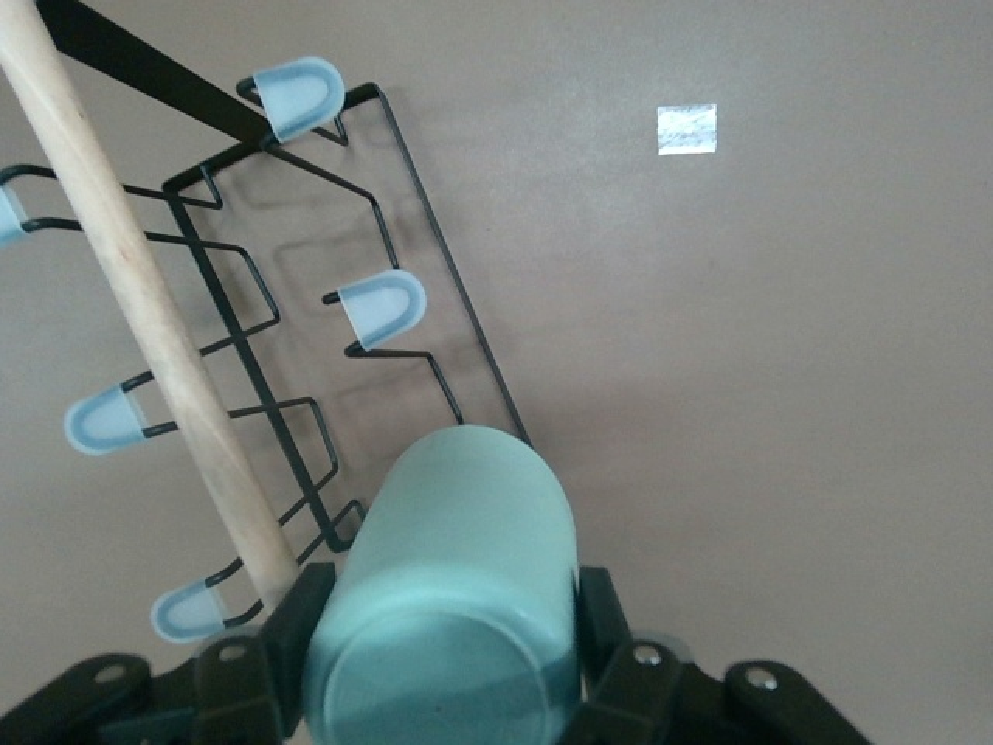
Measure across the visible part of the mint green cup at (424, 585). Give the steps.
True span: about 5.1 cm
Edges: (337, 585), (573, 585)
Span in pixels = 573 - 337 = 236 px
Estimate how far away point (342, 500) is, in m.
0.357
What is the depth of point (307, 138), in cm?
32.5
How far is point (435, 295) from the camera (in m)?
0.334
